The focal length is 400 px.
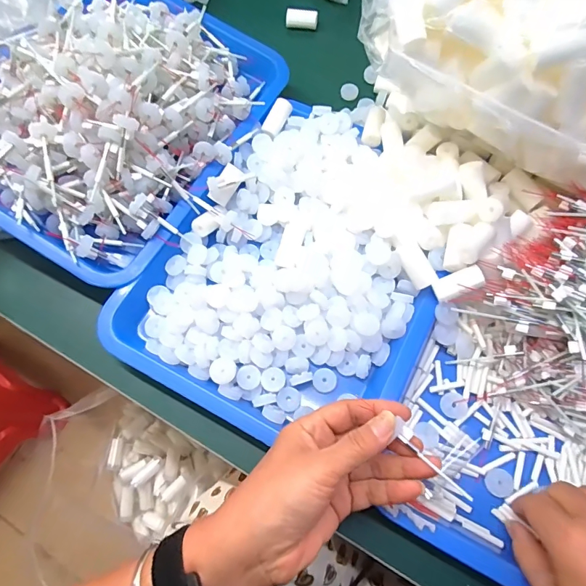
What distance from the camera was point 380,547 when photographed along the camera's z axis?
13.00 inches

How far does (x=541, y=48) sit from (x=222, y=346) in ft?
1.076

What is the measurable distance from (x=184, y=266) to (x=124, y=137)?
0.122m

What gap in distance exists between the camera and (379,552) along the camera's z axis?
1.081ft

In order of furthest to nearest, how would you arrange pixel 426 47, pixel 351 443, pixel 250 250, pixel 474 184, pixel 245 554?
pixel 250 250 → pixel 474 184 → pixel 426 47 → pixel 351 443 → pixel 245 554

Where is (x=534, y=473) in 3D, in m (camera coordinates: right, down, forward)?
(0.194, 0.145, 0.326)

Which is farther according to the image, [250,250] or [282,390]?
[250,250]

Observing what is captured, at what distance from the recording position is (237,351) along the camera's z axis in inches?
13.79

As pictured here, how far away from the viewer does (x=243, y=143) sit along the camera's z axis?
420 millimetres

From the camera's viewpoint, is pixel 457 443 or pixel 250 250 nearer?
pixel 457 443

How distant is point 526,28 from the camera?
28.6 cm

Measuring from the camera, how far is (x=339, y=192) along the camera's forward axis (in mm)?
396

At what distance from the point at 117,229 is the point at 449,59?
0.325 m

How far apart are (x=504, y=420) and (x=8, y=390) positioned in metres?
0.970

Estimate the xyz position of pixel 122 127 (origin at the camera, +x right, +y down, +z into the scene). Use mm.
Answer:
(-146, -142, 346)

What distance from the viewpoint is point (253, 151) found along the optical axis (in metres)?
0.421

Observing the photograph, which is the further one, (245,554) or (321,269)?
(321,269)

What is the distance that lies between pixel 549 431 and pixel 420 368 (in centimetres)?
11.5

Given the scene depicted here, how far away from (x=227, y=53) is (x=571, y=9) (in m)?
0.331

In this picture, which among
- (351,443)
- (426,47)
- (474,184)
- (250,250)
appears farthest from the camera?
(250,250)

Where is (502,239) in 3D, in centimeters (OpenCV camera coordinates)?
(18.0, -4.6, 34.8)

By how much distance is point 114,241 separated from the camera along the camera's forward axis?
15.36 inches

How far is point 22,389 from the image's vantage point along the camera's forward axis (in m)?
0.907
